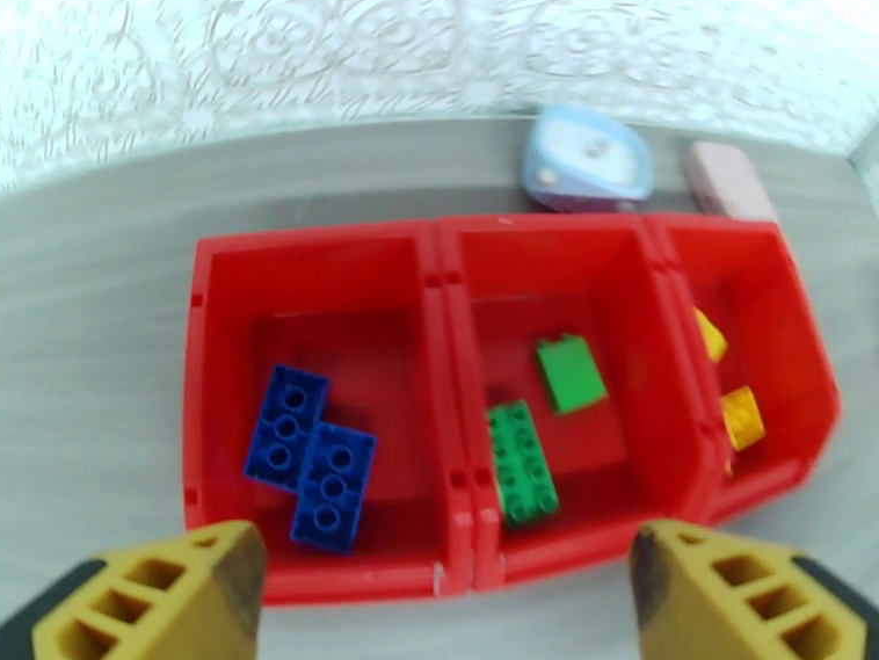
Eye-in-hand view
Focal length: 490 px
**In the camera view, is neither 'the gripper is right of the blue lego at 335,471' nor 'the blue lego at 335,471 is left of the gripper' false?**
yes

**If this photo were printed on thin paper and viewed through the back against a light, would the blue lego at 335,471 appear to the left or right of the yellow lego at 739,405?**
right

